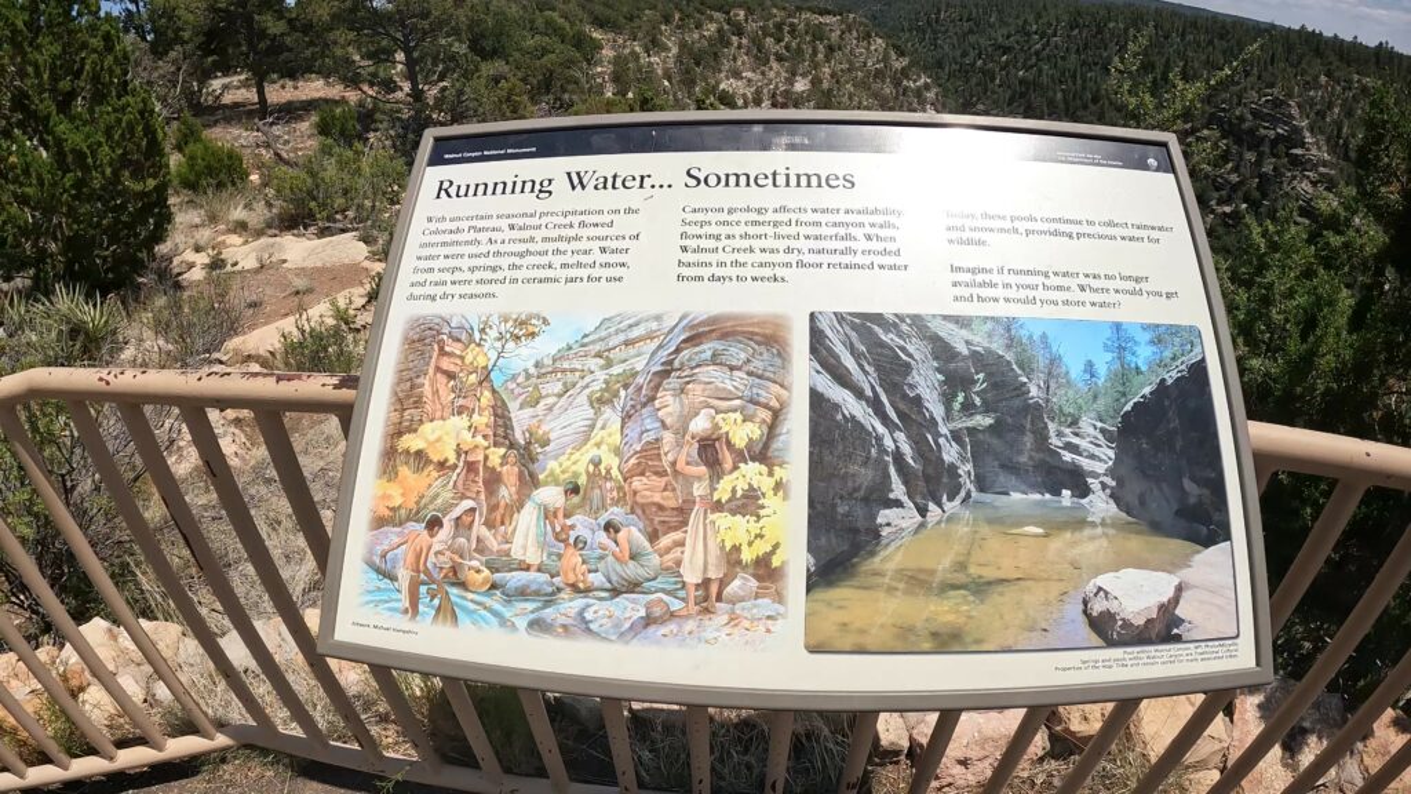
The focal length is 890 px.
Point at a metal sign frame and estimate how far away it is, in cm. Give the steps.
Position in the image: (812, 696)
Opposite edges: (353, 443), (1249, 463)
Span in pixels = sqrt((1249 - 353)**2 + (463 - 443)**2) = 896 px
Real span ~ 92.9 cm
Distance from the camera = focal length * real span / span in pixels = 890 * 92.9 / 896 = 92.3 cm
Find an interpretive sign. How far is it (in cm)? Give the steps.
Position in the image: (799, 416)
Opposite edges: (361, 403), (1243, 432)
Span in pixels = sqrt((1243 - 361)**2 + (432 - 403)**2) = 882 px
Real span ~ 93.1 cm
Distance from the camera = focal length * real span / span in pixels = 890 * 93.1 / 882 = 93.9 cm
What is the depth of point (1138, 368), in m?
0.950
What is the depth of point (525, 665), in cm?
92.1
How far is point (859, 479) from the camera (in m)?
0.917
